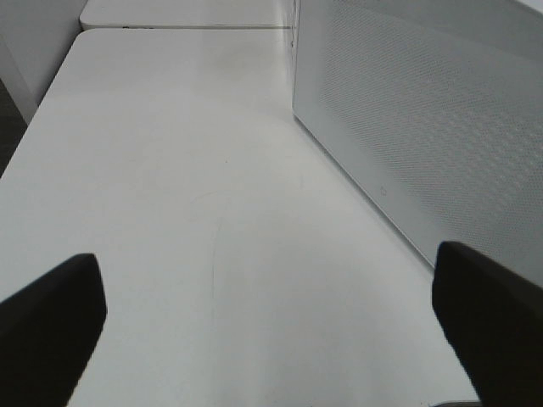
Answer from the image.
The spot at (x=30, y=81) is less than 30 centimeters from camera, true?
Nope

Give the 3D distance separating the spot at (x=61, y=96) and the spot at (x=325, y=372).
Straight line: 53 centimeters.

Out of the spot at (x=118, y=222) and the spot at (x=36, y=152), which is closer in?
The spot at (x=118, y=222) is closer to the camera.

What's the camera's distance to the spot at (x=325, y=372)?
Around 35 centimeters.

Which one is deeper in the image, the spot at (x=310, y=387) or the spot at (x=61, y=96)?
It's the spot at (x=61, y=96).

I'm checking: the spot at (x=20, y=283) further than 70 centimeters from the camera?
Nope

